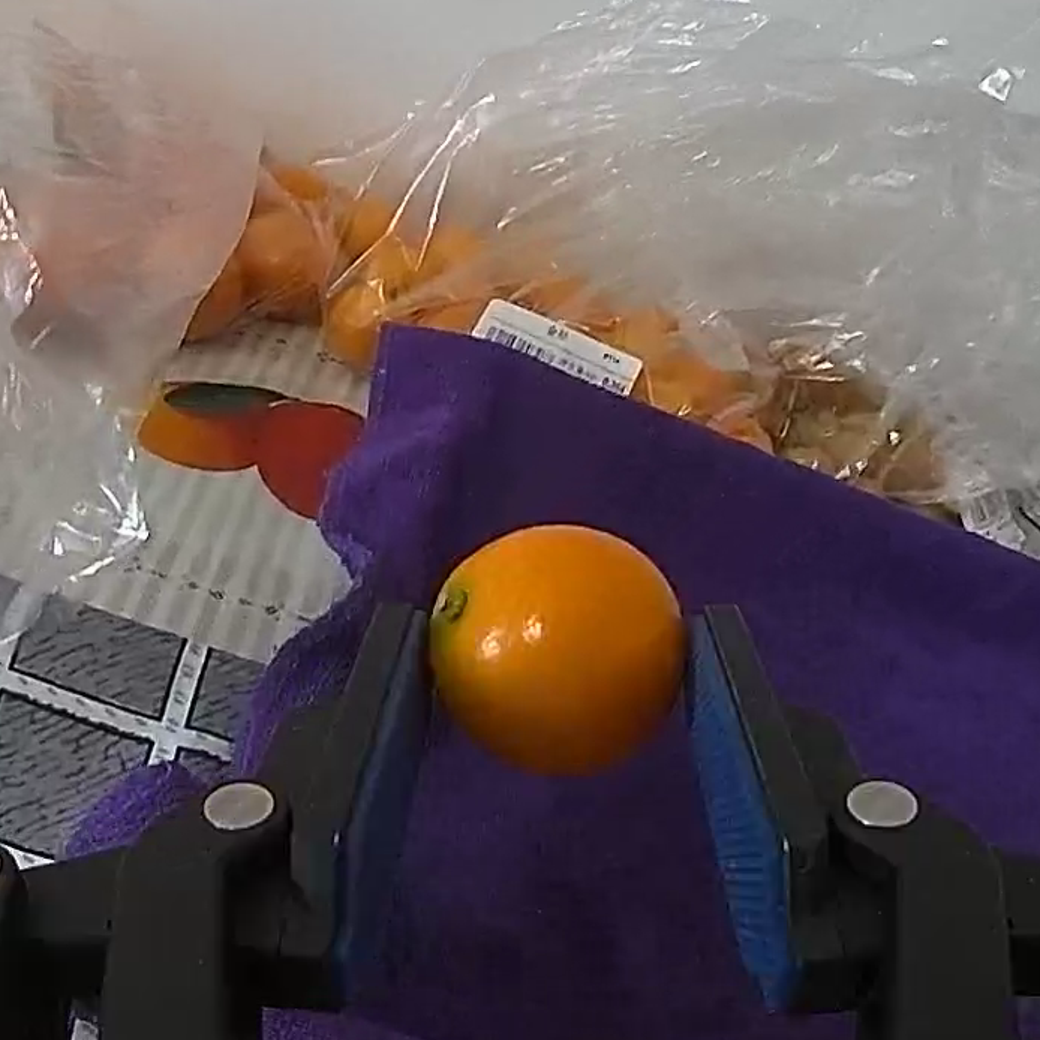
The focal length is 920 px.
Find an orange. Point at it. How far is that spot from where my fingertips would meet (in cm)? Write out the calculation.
Where the fingertips would meet: pixel (553, 635), depth ≈ 13.1 cm
Orange: pixel (558, 643), depth ≈ 10.7 cm
Ahead = object depth - fingertip depth = 10.7 - 13.1 = -2.4 cm
Right of the fingertips ≈ 0.1 cm
Down from the fingertips ≈ -0.5 cm
Straight-line distance = sqrt(ahead^2 + right^2 + down^2) = sqrt((-2.4)^2 + 0.1^2 + (-0.5)^2) = 2.5 cm
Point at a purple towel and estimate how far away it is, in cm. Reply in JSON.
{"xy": [567, 1009], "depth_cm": 15.6}
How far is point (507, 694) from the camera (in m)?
0.107
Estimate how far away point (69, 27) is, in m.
0.340
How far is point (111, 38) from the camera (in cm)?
34.4
